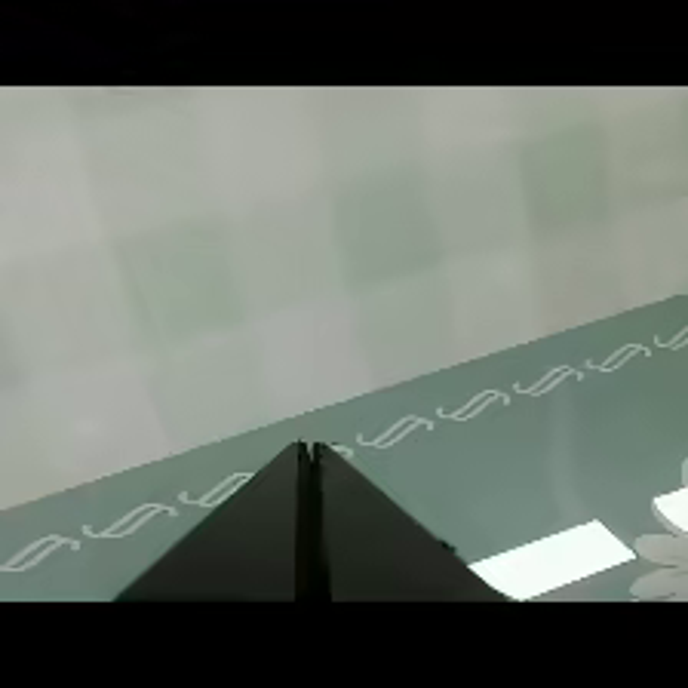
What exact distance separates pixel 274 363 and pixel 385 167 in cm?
8.4

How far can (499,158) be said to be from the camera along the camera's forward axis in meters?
0.29

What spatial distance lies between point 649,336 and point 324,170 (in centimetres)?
16.3

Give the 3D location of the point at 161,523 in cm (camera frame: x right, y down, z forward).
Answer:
(-5.8, 6.1, 26.9)

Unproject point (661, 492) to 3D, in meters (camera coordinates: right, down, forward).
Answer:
(0.155, 0.063, 0.336)

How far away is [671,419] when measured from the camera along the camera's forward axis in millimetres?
331

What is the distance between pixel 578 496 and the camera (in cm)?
32.3

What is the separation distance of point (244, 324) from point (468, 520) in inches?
4.99

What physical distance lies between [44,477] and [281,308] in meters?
0.10

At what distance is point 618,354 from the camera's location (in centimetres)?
31.8

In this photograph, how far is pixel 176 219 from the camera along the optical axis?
0.835ft

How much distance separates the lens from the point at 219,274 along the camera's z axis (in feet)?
0.86

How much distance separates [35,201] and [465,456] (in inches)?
7.42

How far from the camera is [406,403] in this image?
0.29 metres

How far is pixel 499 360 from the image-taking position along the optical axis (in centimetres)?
30.1

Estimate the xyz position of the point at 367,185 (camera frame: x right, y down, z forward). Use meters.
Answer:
(0.017, -0.063, 0.273)

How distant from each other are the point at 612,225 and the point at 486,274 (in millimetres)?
61

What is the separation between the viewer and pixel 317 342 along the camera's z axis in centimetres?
27.7
